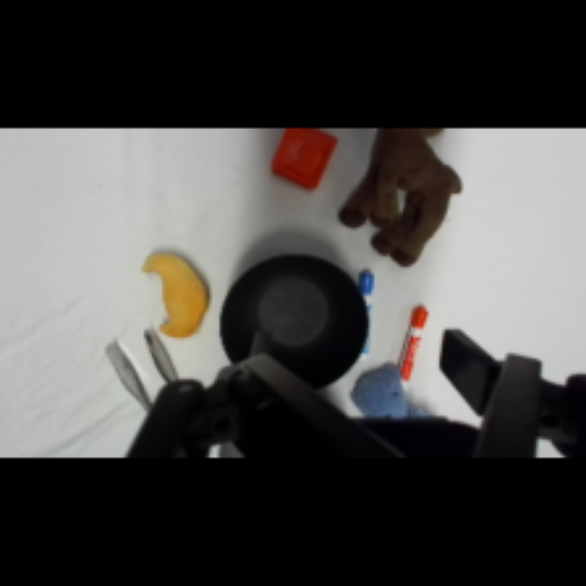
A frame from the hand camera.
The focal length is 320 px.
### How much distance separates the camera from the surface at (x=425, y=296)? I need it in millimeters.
about 443 millimeters

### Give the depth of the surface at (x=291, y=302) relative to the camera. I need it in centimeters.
about 42.8 centimeters

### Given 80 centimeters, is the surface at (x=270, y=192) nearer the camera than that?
yes

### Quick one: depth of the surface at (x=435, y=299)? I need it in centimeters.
about 44.6 centimeters

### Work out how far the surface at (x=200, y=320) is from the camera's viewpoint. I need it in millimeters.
about 407 millimeters

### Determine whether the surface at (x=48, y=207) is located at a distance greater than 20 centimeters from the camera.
yes

